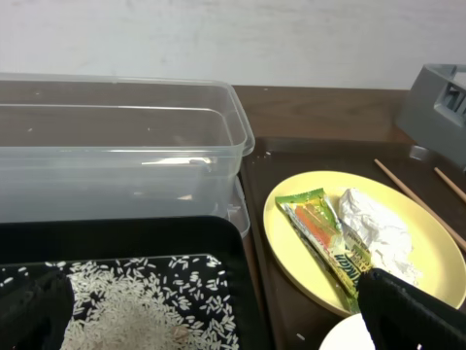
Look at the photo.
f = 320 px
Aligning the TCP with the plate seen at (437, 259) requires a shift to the right.
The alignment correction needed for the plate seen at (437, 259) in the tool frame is 21.5 cm to the right and 13.1 cm down.
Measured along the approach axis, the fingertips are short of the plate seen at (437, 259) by 16.4 cm.
